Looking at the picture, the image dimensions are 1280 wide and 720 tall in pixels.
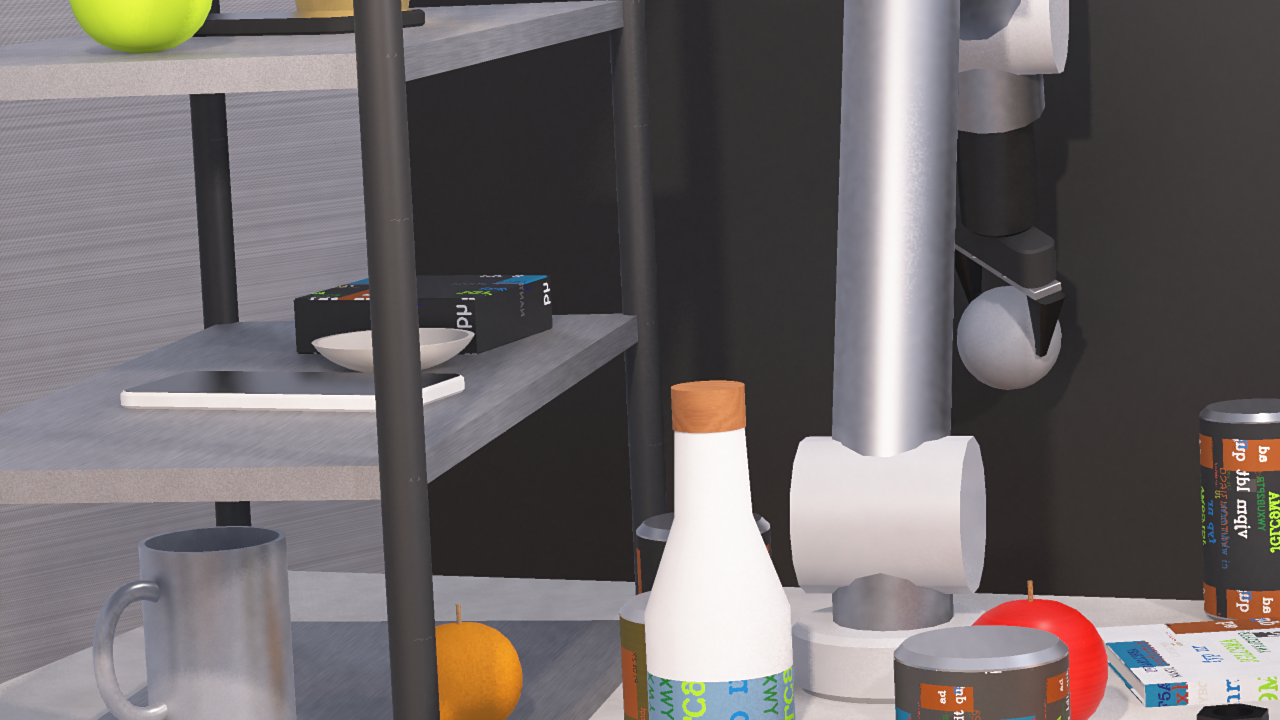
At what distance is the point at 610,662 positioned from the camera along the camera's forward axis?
2.003 m

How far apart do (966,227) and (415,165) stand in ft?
1.489

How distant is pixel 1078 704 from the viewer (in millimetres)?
1820

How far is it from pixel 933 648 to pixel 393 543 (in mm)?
234

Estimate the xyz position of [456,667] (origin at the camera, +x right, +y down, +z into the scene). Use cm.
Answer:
(-9.0, 15.2, 182.0)

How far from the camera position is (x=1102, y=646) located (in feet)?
6.024

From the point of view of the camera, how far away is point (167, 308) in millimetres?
4385

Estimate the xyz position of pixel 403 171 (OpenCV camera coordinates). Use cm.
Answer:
(-10.0, -8.0, 156.0)

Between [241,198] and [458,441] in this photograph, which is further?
[241,198]

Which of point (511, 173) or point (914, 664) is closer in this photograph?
point (914, 664)

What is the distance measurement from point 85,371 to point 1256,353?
2.192 meters

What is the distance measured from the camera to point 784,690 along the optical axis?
1500mm

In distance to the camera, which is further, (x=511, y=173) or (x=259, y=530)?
(x=511, y=173)

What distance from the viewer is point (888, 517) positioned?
193.5 cm

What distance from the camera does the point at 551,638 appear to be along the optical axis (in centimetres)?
207.3

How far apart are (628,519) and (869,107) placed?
2.091ft

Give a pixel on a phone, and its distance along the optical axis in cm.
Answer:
(275, 391), 177.3 cm

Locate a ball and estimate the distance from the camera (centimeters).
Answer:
(1003, 340), 233.8 centimeters

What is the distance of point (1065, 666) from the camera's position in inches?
60.92
